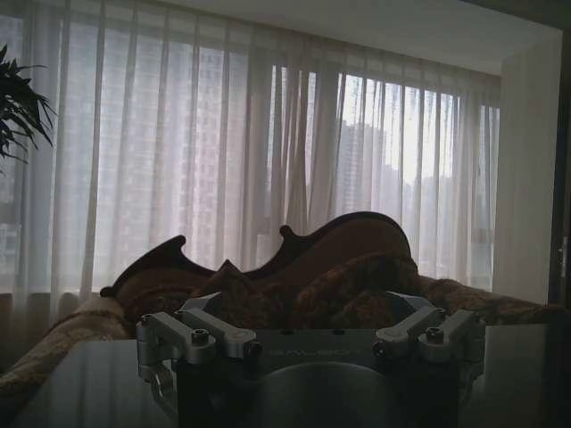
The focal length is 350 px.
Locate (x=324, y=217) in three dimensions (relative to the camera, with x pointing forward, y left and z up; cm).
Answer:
(262.4, -28.8, 0.4)

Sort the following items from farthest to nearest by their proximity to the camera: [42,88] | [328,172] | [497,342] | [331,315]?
[328,172], [42,88], [331,315], [497,342]

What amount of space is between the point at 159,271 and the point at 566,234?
7.260ft

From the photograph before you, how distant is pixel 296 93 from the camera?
2.536 m

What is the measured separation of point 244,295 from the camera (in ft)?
4.894

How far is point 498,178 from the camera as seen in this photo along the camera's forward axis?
2.436 meters

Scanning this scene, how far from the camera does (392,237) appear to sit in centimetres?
201.8

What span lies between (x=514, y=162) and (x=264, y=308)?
1976 millimetres

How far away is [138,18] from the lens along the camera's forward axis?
7.283 ft

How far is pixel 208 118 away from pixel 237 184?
48.3 centimetres

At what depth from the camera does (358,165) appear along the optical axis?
271.0 centimetres

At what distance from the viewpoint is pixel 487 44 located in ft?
7.441

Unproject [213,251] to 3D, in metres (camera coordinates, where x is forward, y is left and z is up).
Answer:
(2.378, 0.487, -0.232)

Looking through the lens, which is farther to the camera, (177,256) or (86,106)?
(86,106)

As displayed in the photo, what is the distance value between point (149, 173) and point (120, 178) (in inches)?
6.84

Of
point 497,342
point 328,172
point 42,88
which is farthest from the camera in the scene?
point 328,172

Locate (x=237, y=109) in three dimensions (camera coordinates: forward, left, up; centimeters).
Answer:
(241.5, 32.9, 74.7)

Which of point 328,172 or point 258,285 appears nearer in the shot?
point 258,285

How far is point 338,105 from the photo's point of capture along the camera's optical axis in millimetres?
2658

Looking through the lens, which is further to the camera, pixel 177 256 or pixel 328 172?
pixel 328 172

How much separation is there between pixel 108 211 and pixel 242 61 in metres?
1.338

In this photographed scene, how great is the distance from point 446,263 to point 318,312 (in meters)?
1.827

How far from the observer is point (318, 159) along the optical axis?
8.568ft
